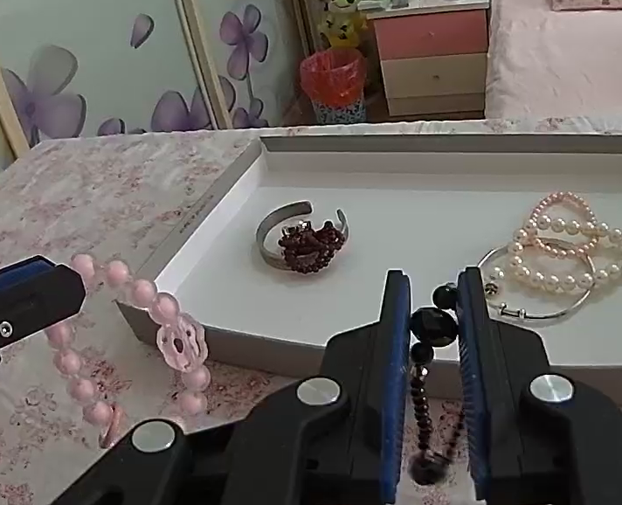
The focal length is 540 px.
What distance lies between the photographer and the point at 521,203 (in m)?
0.348

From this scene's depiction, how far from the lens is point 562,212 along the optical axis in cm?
33.0

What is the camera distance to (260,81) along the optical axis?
2025 mm

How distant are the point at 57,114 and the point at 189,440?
1273mm

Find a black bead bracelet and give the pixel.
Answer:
(431, 397)

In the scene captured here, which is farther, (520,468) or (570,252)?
(570,252)

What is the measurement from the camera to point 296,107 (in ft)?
7.595

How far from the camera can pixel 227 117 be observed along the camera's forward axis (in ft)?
5.878

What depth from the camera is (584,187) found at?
341mm

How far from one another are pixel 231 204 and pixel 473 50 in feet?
5.598

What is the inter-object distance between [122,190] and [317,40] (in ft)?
6.923

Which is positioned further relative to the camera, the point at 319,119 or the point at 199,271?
the point at 319,119

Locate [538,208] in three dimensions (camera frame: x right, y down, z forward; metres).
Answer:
(0.149, -0.027, 0.333)

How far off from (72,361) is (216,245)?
0.707 ft

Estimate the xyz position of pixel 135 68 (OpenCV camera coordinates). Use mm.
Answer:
(-513, -486, 1408)

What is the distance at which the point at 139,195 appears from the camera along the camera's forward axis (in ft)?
1.641

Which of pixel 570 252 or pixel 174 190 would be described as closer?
pixel 570 252

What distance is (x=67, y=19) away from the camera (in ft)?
3.755
